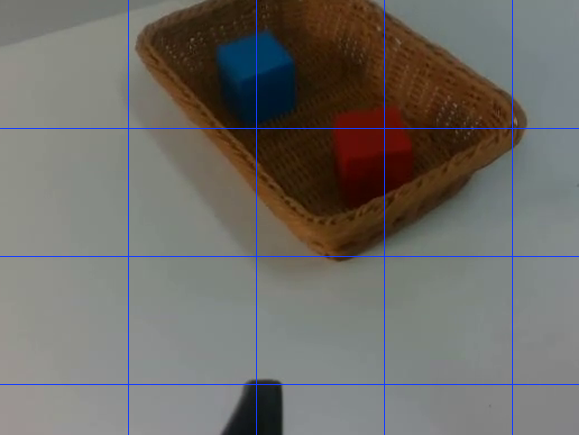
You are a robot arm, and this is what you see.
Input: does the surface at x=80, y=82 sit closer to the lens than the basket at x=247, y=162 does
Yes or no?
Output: No
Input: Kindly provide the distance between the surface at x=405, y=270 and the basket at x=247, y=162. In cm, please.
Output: 13.6 cm
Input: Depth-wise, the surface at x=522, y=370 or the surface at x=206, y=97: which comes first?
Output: The surface at x=522, y=370
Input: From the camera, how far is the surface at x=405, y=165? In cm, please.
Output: 49.1 cm
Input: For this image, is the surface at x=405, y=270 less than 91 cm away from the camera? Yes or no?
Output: Yes
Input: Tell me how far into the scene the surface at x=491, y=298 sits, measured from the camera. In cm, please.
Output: 47.2 cm
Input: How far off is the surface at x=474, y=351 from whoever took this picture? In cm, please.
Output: 44.6 cm
